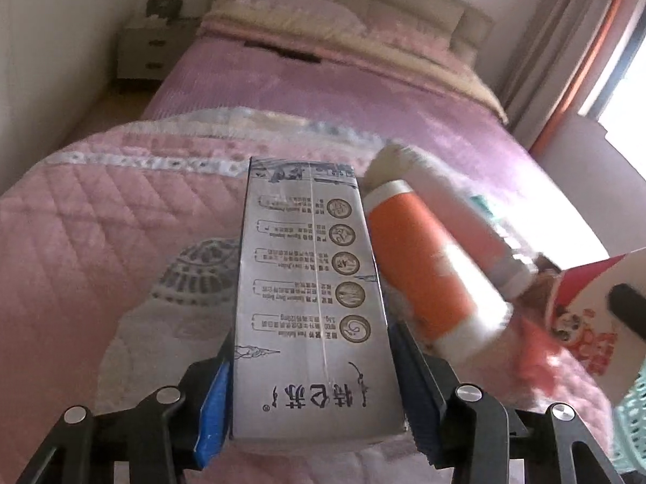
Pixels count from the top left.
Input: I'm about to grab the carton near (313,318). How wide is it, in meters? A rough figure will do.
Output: About 0.05 m
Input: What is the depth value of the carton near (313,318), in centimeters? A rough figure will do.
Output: About 11 cm
